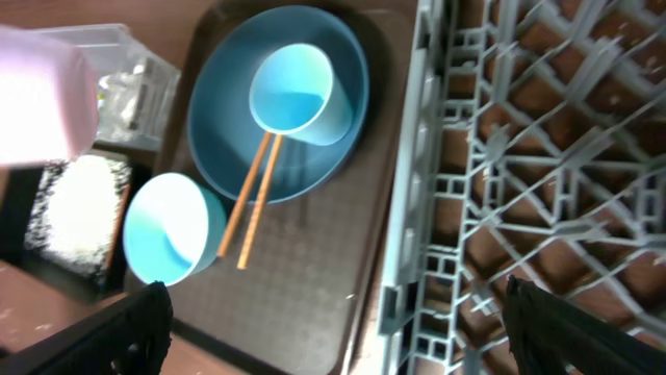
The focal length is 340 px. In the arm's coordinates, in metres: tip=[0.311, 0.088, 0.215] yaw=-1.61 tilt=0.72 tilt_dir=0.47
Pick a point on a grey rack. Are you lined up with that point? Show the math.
Grey rack: pixel (454, 51)
Going straight down, the gripper lands at: (418, 274)
Gap right in the picture: about 0.032 m
Gap up in the picture: about 0.192 m
Picture right, in the arm's axes = (cos(yaw), sin(yaw)) = (cos(-1.61), sin(-1.61)) = (-0.039, -0.999)
Picture up, in the arm's axes = (-sin(yaw), cos(yaw)) = (0.999, -0.039)
Move = gap right * picture right + gap up * picture up = 0.032 * (-0.039, -0.999) + 0.192 * (0.999, -0.039) = (0.191, -0.039) m
Goal = tip + move = (0.311, 0.088) + (0.191, -0.039) = (0.502, 0.049) m
Distance to move = sqrt(0.191^2 + (-0.039)^2) = 0.195 m
Lined up (within 0.02 m)? 0.195 >= 0.02, so no
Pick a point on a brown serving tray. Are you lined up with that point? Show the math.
Brown serving tray: pixel (276, 310)
Going straight down, the gripper lands at: (418, 274)
Gap right in the picture: about -0.154 m
Gap up in the picture: about -0.046 m
Picture right, in the arm's axes = (cos(yaw), sin(yaw)) = (cos(-1.61), sin(-1.61)) = (-0.039, -0.999)
Picture up, in the arm's axes = (-sin(yaw), cos(yaw)) = (0.999, -0.039)
Move = gap right * picture right + gap up * picture up = -0.154 * (-0.039, -0.999) + (-0.046) * (0.999, -0.039) = (-0.040, 0.156) m
Goal = tip + move = (0.311, 0.088) + (-0.040, 0.156) = (0.271, 0.244) m
Distance to move = sqrt((-0.040)^2 + 0.156^2) = 0.161 m
Lined up (within 0.02 m)? 0.161 >= 0.02, so no
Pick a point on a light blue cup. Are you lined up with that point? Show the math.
Light blue cup: pixel (299, 103)
Going straight down, the gripper lands at: (418, 274)
Gap right in the picture: about -0.112 m
Gap up in the picture: about 0.157 m
Picture right, in the arm's axes = (cos(yaw), sin(yaw)) = (cos(-1.61), sin(-1.61)) = (-0.039, -0.999)
Picture up, in the arm's axes = (-sin(yaw), cos(yaw)) = (0.999, -0.039)
Move = gap right * picture right + gap up * picture up = -0.112 * (-0.039, -0.999) + 0.157 * (0.999, -0.039) = (0.161, 0.106) m
Goal = tip + move = (0.311, 0.088) + (0.161, 0.106) = (0.472, 0.194) m
Distance to move = sqrt(0.161^2 + 0.106^2) = 0.193 m
Lined up (within 0.02 m)? 0.193 >= 0.02, so no
